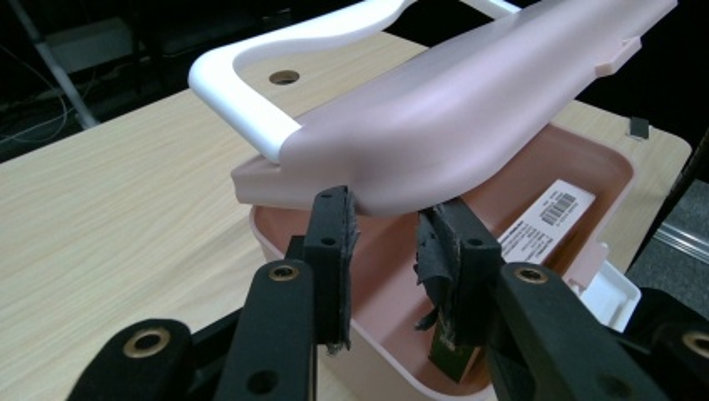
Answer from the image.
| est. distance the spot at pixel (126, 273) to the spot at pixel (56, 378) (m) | 0.092 |
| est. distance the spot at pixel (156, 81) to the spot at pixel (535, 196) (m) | 1.990 |
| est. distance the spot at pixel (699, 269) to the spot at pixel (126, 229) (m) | 1.559 |
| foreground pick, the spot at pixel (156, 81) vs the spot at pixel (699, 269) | spot at pixel (699, 269) |
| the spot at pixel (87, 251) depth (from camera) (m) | 0.350 |
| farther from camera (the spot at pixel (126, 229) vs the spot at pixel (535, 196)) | spot at pixel (126, 229) |
